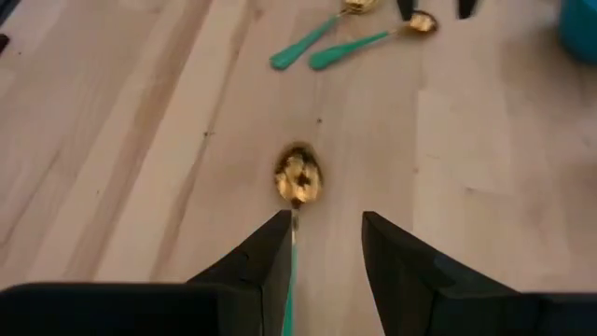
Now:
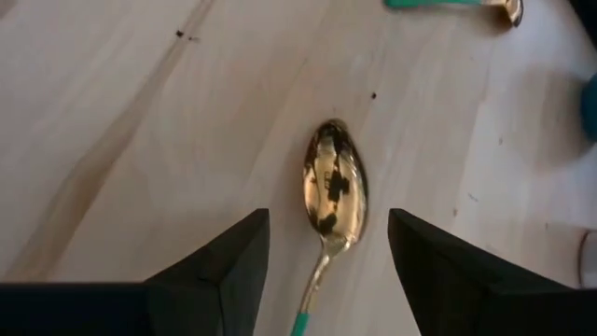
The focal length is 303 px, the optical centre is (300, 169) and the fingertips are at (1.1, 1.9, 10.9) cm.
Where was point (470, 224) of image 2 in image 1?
[435, 175]
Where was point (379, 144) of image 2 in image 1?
[331, 146]
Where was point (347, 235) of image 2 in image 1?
[309, 201]
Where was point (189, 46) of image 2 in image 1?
[211, 138]
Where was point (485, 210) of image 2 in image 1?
[450, 162]
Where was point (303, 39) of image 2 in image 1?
[266, 110]
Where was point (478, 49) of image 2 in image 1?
[407, 59]
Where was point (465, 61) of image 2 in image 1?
[393, 72]
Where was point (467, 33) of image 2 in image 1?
[392, 54]
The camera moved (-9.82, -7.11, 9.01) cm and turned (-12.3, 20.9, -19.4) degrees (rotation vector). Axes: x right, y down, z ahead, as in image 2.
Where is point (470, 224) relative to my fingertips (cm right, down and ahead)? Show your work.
Match in image 1: (435, 175)
Lens distortion: small
Corrected for the turn = (435, 175) rotated by (12.3, -20.9, 19.4) degrees = (320, 136)
Disparity in x = 320 − 470 = -150 px
Pixels from centre = 320 − 300 = 20 px
Depth = (focal length × move right − pixels from centre × move ahead) ÷ disparity = (303 × (-9.82) − 20 × 9.01) ÷ (-150) = (-2975.46 − 180.2) ÷ (-150) = -3155.66 ÷ (-150) = 21.0 cm
Right of the camera ≈ 11.9 cm
Down from the camera ≈ 3.8 cm
Offset = (right, down, depth) − fingertips = (11.9, 3.8, 21.0) − (1.1, 1.9, 10.9) = (10.8, 1.9, 10.1) cm
Between the fingers? no
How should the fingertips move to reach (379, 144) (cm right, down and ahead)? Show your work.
Match in image 1: (331, 146)
Lens distortion: small
Corrected for the turn = (331, 146) rotated by (12.3, -20.9, 19.4) degrees = (237, 71)
Disparity in x = 237 − 379 = -142 px
Pixels from centre = 237 − 300 = -63 px
Depth = (focal length × move right − pixels from centre × move ahead) ÷ disparity = (303 × (-9.82) − (-63) × 9.01) ÷ (-142) = (-2975.46 − (-567.63)) ÷ (-142) = -2407.83 ÷ (-142) = 17.0 cm
Right of the camera = (x − centre x) × depth ÷ focal length = (379 − 300) × 17.0 ÷ 303 = 4.4 cm
Down from the camera = (y − centre y) × depth ÷ focal length = (144 − 169) × 17.0 ÷ 303 = -1.4 cm
Offset = (right, down, depth) − fingertips = (4.4, -1.4, 17.0) − (1.1, 1.9, 10.9) = (3.3, -3.3, 6.1) cm
Between the fingers? no
